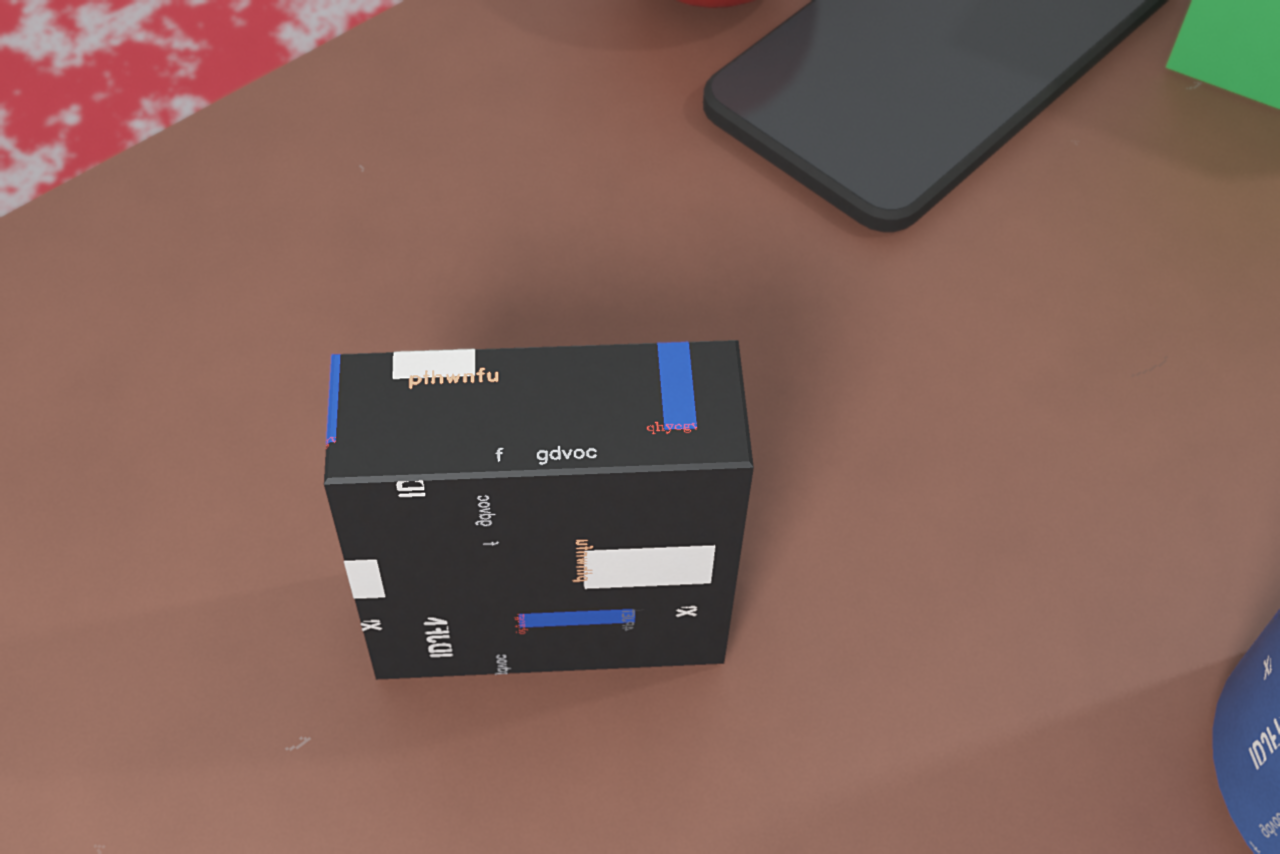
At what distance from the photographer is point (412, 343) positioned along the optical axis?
0.391m

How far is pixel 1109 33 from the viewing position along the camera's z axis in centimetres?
44.7

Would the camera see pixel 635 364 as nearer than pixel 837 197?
Yes

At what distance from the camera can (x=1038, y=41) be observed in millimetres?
444

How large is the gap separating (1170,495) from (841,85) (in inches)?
5.60

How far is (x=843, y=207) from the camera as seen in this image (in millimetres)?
414

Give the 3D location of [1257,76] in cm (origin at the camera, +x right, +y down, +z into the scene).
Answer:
(16.9, -9.6, 43.7)

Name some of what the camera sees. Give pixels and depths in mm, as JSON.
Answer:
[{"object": "box", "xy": [540, 504], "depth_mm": 284}]

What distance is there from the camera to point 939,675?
34.4cm

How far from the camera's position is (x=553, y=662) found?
0.338 m

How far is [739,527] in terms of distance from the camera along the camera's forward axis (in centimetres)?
29.5

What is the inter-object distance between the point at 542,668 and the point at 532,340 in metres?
0.090

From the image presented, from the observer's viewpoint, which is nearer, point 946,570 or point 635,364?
point 635,364

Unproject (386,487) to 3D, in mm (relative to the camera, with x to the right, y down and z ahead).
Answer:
(-44, 10, 277)

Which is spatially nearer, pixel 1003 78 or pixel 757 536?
pixel 757 536

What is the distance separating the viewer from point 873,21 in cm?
44.7

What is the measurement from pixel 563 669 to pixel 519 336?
9.1 centimetres

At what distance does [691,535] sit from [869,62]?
0.632ft
